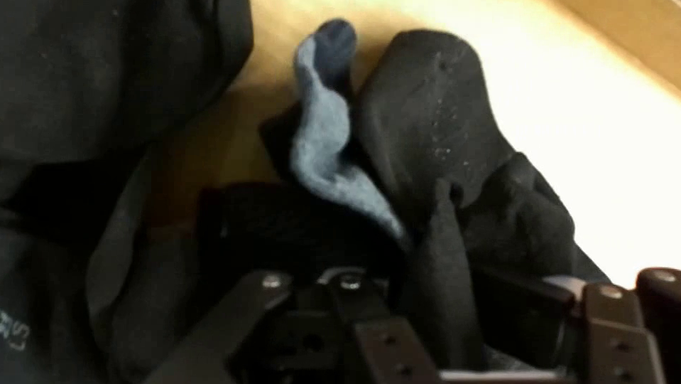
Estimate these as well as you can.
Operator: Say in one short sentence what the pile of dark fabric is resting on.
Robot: The dark fabric is resting on a light, wood-coloured surface.
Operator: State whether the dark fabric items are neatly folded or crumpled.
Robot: Crumpled, not neatly folded.
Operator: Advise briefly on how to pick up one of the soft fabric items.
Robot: Pinch a raised fold and lift gently.
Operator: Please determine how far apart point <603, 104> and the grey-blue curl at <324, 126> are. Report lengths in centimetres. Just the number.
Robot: 13
